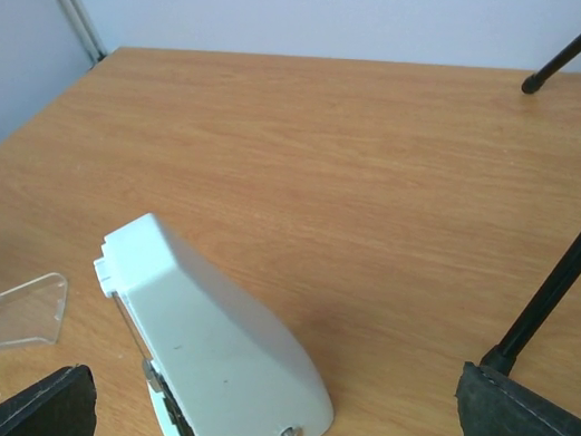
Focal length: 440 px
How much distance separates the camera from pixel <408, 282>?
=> 14.7 inches
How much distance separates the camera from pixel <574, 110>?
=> 18.8 inches
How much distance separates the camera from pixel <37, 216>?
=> 20.9 inches
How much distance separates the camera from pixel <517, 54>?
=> 21.1 inches
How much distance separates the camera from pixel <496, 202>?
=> 16.3 inches
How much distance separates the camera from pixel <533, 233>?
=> 15.1 inches
